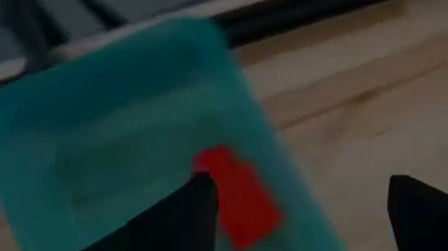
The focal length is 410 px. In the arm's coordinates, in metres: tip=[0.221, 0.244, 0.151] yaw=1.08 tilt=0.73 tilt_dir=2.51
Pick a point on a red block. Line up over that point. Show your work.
Red block: at (235, 195)
Going straight down, the gripper lands at: (259, 245)
Offset right in the image ≈ -0.016 m
Offset up in the image ≈ 0.024 m
Image right, in the arm's axes = (cos(yaw), sin(yaw)) = (cos(1.08), sin(1.08)) = (0.471, 0.882)
Image up, in the arm's axes = (-sin(yaw), cos(yaw)) = (-0.882, 0.471)
Move = offset right × image right + offset up × image up = -0.016 × (0.471, 0.882) + 0.024 × (-0.882, 0.471) = (-0.029, -0.003) m
Target = tip + move = (0.221, 0.244) + (-0.029, -0.003) = (0.192, 0.241) m
Length of the move = √((-0.029)² + (-0.003)²) = 0.029 m
Lined up already (within 0.02 m)? 0.029 ≥ 0.02, so no
